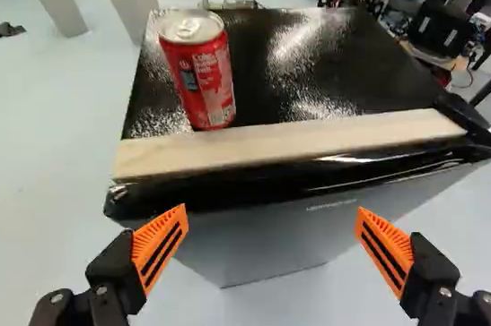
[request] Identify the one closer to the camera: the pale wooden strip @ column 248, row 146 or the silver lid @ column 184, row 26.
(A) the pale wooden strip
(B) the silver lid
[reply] B
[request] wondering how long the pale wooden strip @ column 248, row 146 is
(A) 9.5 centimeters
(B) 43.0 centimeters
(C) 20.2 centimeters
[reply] B
